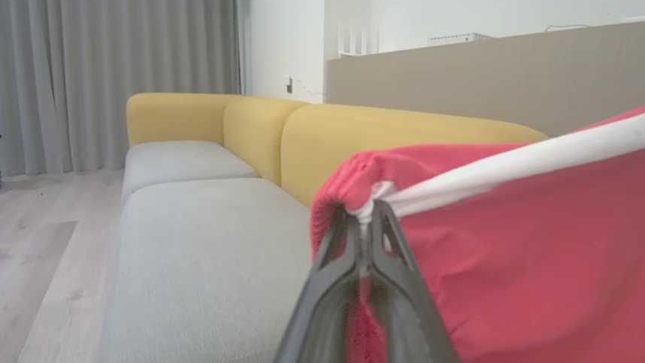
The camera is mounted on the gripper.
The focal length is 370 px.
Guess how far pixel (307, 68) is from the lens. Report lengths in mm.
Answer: 2084 mm
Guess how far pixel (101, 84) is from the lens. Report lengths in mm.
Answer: 3211 mm
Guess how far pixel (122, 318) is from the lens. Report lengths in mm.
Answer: 651 mm
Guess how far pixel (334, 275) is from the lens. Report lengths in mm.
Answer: 77 mm
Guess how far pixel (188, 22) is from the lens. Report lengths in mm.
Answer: 3378 mm
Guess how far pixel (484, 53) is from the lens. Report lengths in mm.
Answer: 970 mm
